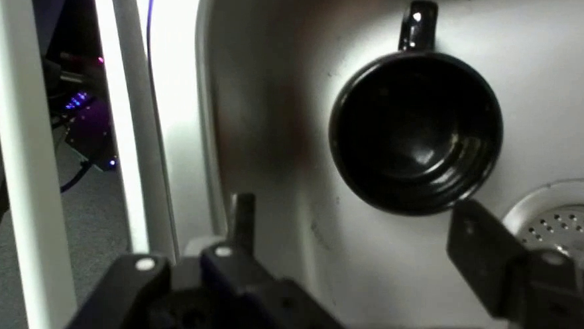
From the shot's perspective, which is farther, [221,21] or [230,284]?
[221,21]

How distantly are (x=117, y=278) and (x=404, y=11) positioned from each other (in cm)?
31.2

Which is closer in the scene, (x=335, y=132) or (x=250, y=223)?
(x=250, y=223)

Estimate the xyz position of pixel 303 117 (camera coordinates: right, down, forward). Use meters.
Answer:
(0.008, -0.037, 0.380)

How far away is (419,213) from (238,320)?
0.187 m

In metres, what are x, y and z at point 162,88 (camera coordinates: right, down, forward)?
(-0.066, -0.038, 0.243)

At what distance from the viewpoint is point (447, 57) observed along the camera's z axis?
0.839ft

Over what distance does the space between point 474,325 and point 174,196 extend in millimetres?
263

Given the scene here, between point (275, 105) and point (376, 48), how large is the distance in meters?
0.087

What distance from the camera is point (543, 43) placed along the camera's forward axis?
352mm

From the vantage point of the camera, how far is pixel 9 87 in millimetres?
194

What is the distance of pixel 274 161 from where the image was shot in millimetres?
346

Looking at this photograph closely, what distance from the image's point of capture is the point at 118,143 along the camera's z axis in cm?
31.4

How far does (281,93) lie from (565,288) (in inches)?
10.61

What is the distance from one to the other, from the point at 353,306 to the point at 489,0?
24.7 centimetres

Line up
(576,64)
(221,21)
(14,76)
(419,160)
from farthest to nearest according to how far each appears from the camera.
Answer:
(576,64), (419,160), (221,21), (14,76)

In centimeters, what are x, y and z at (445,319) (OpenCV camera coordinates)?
(11.8, 12.0, 38.3)

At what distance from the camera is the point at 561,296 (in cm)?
10.1

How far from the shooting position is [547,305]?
9.7cm

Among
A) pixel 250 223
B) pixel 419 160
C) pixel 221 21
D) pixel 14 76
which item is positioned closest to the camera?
pixel 250 223

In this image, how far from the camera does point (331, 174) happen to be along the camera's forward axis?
1.278 ft

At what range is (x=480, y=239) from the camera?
145 mm

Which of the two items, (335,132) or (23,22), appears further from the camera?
(335,132)
